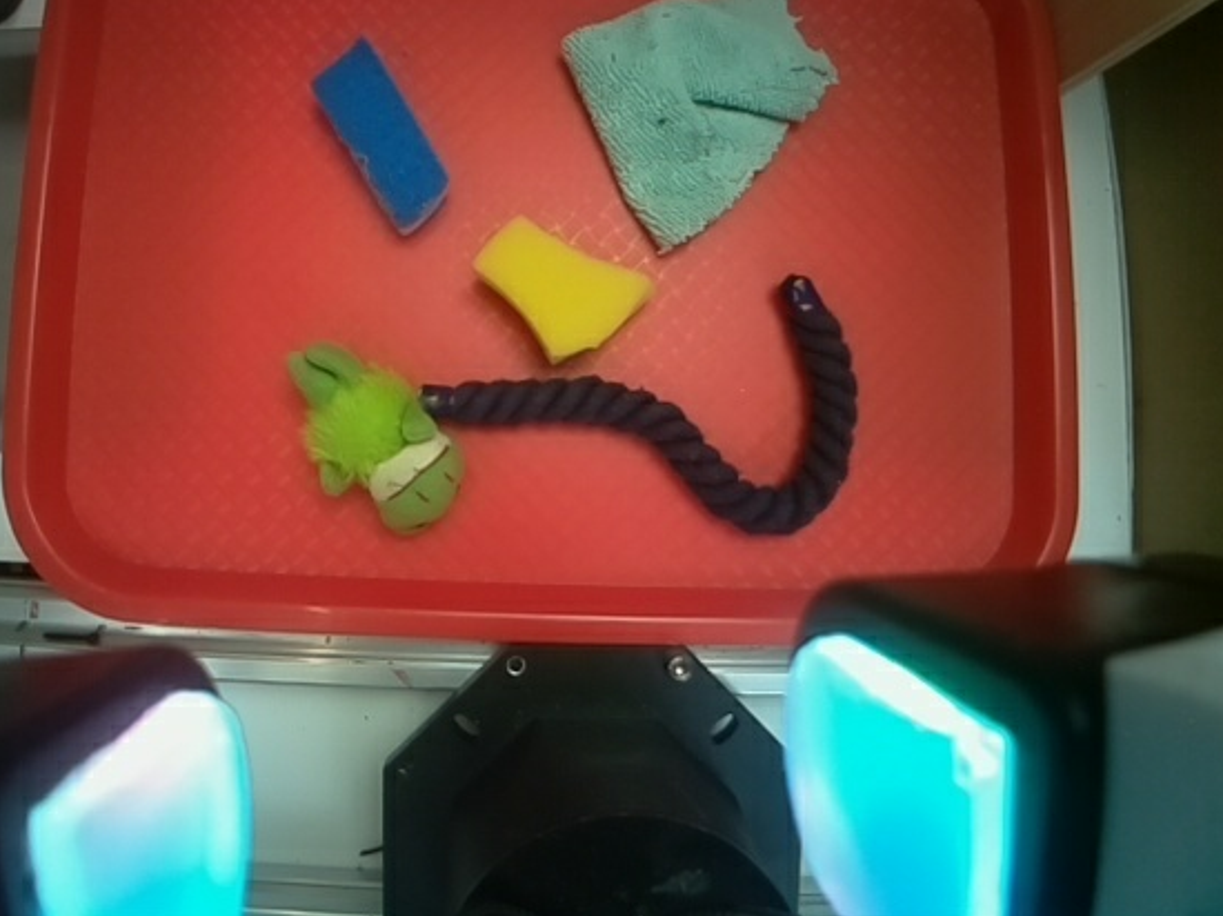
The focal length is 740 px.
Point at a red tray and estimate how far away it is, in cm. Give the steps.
Location: (87, 299)
Endpoints: (20, 237), (1069, 274)
Apparent span = sqrt((1069 - 20)**2 + (274 - 237)**2) = 1050 px
Physical span ~ 39.3 cm
Depth = focal length * physical span / apparent span = 740 * 39.3 / 1050 = 27.7 cm
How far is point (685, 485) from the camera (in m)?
0.266
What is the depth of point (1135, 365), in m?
0.274
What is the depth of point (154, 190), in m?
0.274
